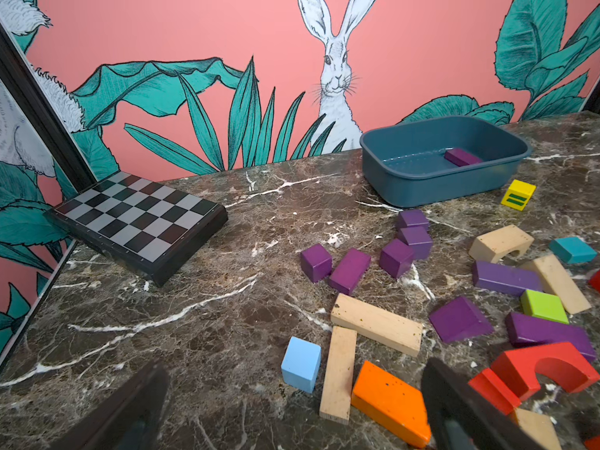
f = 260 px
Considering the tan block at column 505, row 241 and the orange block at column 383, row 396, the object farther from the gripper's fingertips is the tan block.
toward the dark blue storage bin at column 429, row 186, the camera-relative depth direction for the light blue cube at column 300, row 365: farther
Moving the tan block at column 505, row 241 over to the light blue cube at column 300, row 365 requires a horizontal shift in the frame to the left.
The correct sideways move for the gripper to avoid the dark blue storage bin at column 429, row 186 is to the left.
